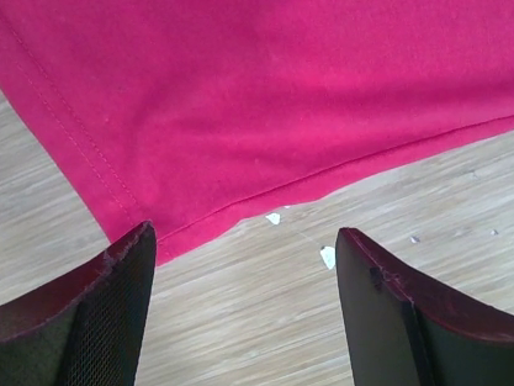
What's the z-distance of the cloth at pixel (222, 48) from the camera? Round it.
I'd estimate 19 centimeters.

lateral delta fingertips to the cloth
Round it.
From here, 1 centimeter to the left.

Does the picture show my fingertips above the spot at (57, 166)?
No.

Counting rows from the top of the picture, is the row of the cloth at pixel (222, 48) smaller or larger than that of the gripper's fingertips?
The row number is smaller for the cloth at pixel (222, 48).

